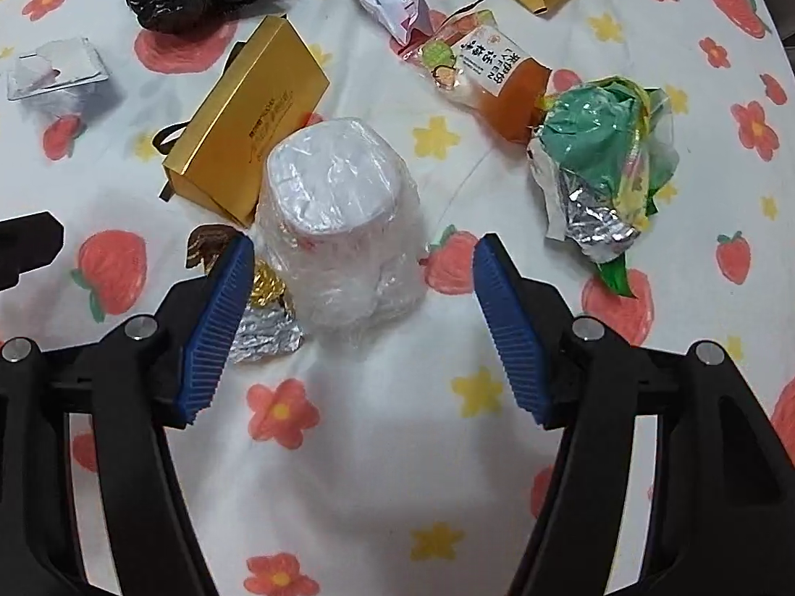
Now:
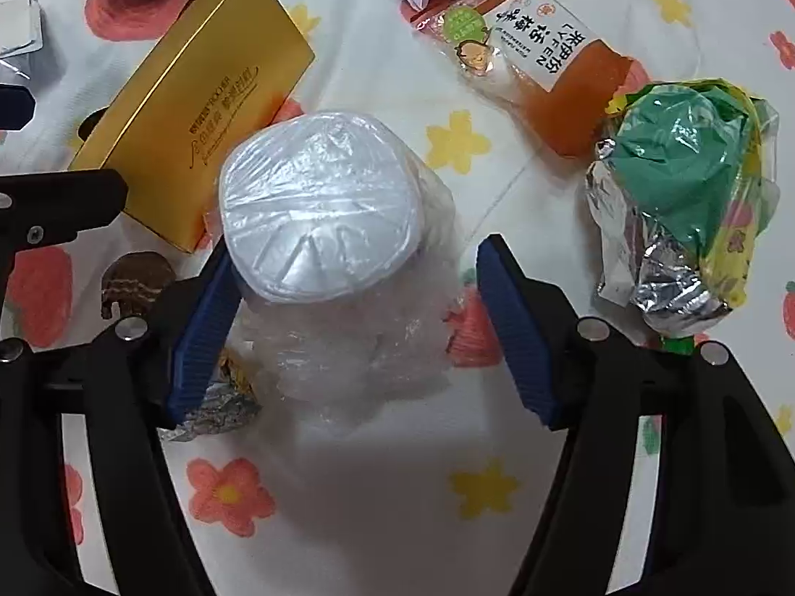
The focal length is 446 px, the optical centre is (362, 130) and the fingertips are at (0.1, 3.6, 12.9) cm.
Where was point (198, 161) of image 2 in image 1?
[254, 157]
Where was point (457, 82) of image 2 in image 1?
[434, 96]
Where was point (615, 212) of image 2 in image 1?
[548, 173]
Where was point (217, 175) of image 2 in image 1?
[264, 168]
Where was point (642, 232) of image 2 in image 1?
[566, 182]
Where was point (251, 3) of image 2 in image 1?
[286, 46]
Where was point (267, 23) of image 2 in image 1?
[297, 59]
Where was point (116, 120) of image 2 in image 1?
[197, 131]
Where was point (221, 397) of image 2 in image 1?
[277, 324]
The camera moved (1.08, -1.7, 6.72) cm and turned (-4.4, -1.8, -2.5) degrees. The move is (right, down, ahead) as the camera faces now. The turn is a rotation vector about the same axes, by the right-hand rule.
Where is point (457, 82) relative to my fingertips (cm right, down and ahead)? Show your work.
Same point in image 1: (434, 96)
Lens distortion: small
Without the rotation = (434, 96) rotated by (4.4, 1.8, 2.5) degrees = (451, 65)
Parallax in y = 65 - 82 = -17 px
Pixels from centre = 65 - 130 = -65 px
Depth = (focal length · move down - pixels from centre · move ahead) / parallax = (446 · (-1.7) - (-65) · 6.72) / (-17) = (-758.2 - (-436.8)) / (-17) = -321.4 / (-17) = 18.9 cm
Right of the camera = (x - centre x) · depth / focal length = (457 - 362) · 18.9 / 446 = 4.0 cm
Down from the camera = (y - centre y) · depth / focal length = (82 - 130) · 18.9 / 446 = -2.0 cm
From the fingertips = (right, down, depth) - fingertips = (4.0, -2.0, 18.9) - (0.1, 3.6, 12.9) = (3.9, -5.6, 6.0) cm
If I closed now, would that point be between the fingertips? no
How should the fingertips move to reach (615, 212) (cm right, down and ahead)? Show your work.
Same point in image 1: (548, 173)
Lens distortion: too large to triangulate
Depth ≈ 12.0 cm
Right of the camera ≈ 7.8 cm
Down from the camera ≈ 2.5 cm
From the fingertips = (right, down, depth) - fingertips = (7.8, 2.5, 12.0) - (0.1, 3.6, 12.9) = (7.7, -1.1, -0.9) cm
If I closed now, would that point be between the fingertips? no
